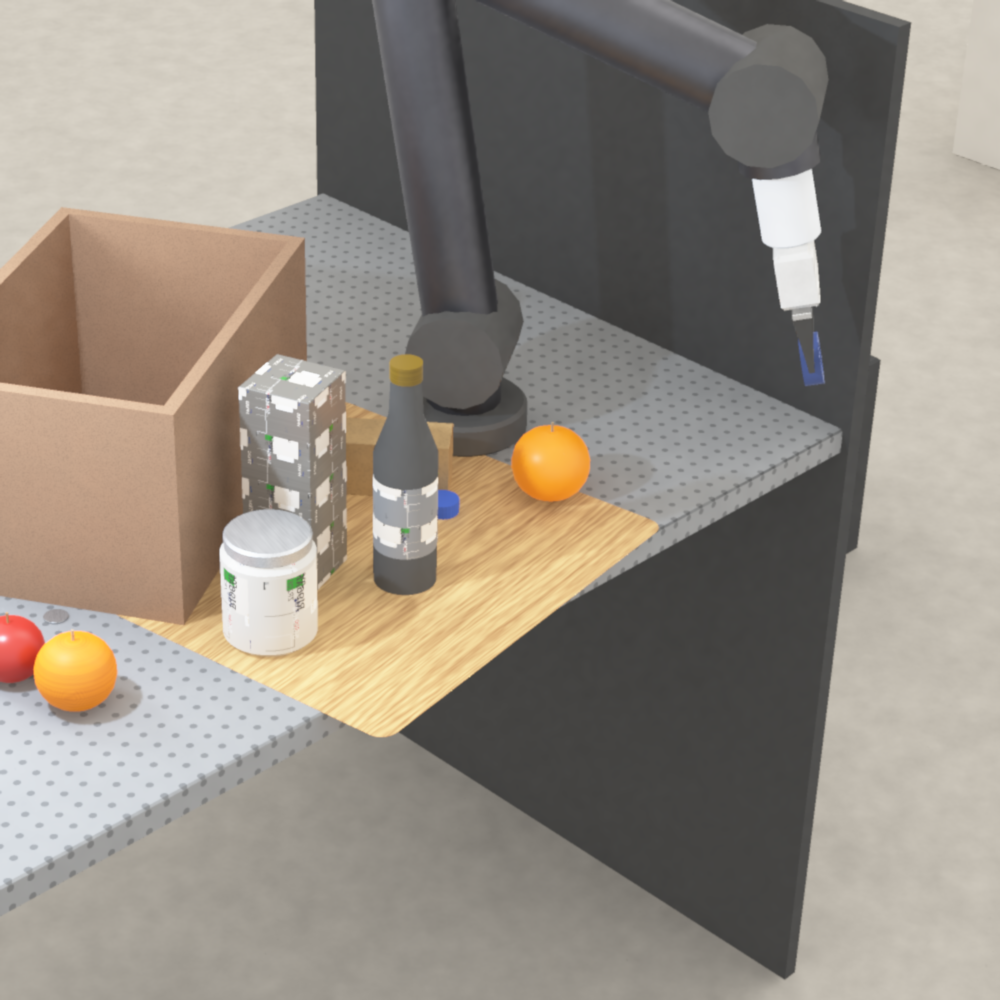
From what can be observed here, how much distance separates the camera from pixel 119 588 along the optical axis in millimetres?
2135

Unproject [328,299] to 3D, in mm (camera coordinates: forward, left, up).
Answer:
(2720, 200, 233)

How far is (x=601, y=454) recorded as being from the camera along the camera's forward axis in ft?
7.967

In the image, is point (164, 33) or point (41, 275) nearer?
point (41, 275)

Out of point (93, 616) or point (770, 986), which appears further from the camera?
point (770, 986)

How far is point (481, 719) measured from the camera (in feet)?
10.305

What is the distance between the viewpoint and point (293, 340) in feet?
7.728

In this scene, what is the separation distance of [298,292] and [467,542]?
12.27 inches

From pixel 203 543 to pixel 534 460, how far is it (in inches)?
13.70

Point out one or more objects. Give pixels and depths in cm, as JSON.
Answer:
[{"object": "bottle", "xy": [405, 488], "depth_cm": 213.1}, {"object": "jar", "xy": [269, 583], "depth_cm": 205.3}]

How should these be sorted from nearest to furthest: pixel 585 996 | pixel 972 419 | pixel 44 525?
pixel 44 525, pixel 585 996, pixel 972 419

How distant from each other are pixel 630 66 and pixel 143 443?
1.914ft

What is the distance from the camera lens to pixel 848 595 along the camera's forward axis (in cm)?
362.6

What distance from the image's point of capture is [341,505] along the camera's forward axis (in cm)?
219.9

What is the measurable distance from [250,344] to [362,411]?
296 mm

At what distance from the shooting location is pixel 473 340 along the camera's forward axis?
7.714ft

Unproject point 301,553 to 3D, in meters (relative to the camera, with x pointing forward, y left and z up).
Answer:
(2.059, 0.175, -0.047)

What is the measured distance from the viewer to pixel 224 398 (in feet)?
7.089
